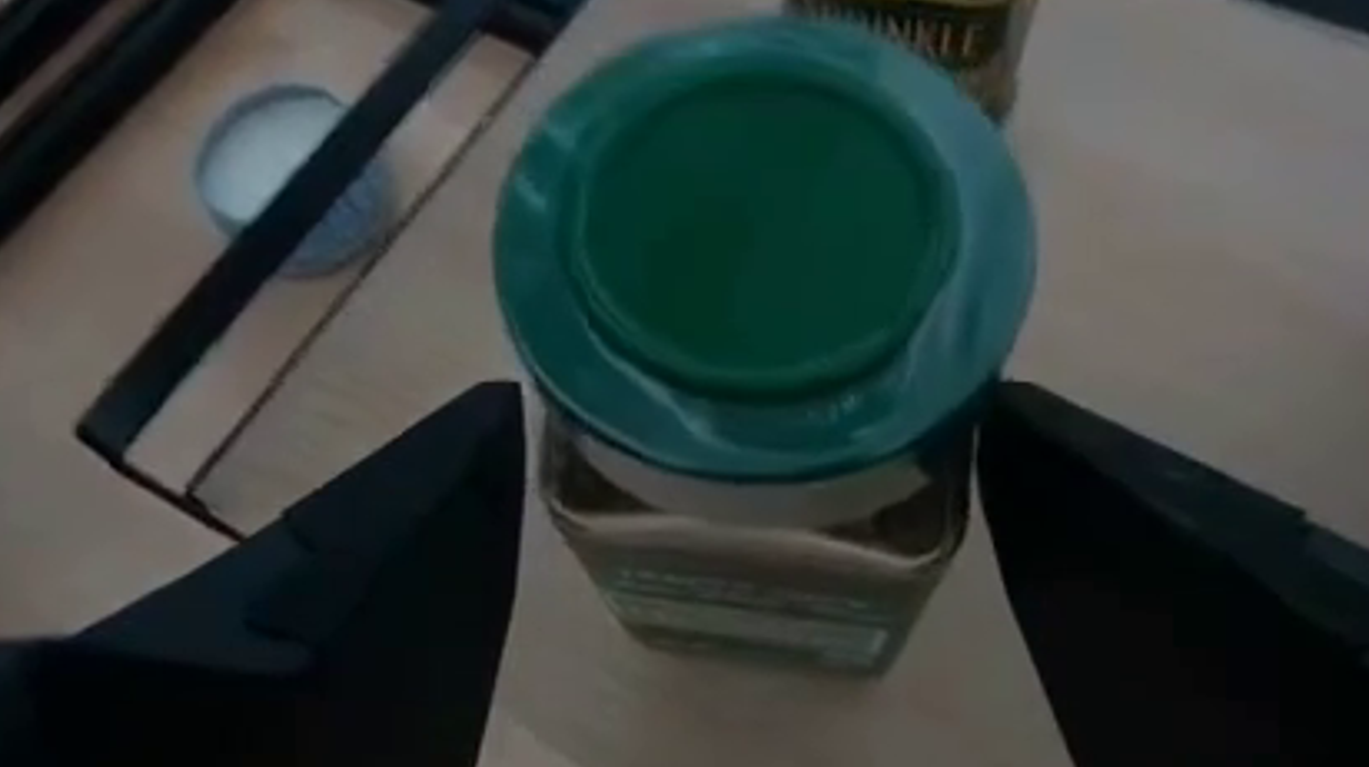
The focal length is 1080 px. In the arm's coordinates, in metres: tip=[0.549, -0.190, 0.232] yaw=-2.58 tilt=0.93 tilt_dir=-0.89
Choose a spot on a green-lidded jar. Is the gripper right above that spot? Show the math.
Green-lidded jar: pixel (762, 230)
Spot straight below the gripper: (755, 426)
Gap right in the picture ≈ 0.003 m
Gap up in the picture ≈ 0.005 m
Picture right, in the arm's axes = (cos(yaw), sin(yaw)) = (cos(-2.58), sin(-2.58)) = (-0.846, -0.533)
Picture up, in the arm's axes = (-sin(yaw), cos(yaw)) = (0.533, -0.846)
Move = gap right × picture right + gap up × picture up = 0.003 × (-0.846, -0.533) + 0.005 × (0.533, -0.846) = (0.000, -0.006) m
New position = tip + move = (0.549, -0.190) + (0.000, -0.006) = (0.549, -0.196) m
Length of the move = √(0.000² + (-0.006)²) = 0.006 m
Lined up (within 0.02 m)? 0.006 < 0.02, so yes
